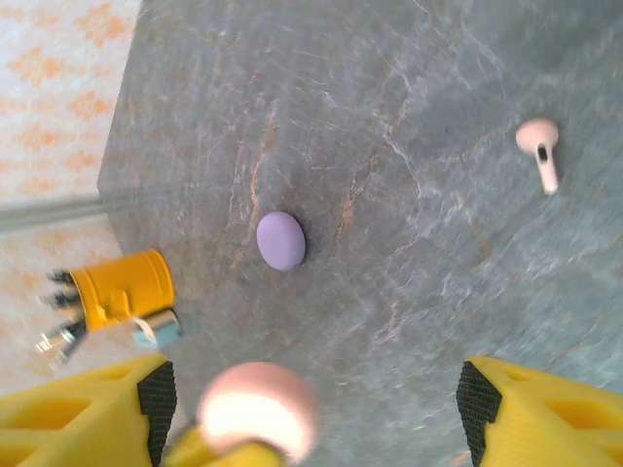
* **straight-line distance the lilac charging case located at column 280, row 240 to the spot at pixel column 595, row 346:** 208 mm
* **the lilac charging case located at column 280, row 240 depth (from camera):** 302 mm
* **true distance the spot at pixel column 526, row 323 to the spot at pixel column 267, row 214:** 201 mm
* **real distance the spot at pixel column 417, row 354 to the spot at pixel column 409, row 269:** 60 mm
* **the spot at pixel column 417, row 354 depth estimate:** 254 mm
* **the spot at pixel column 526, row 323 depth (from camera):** 197 mm
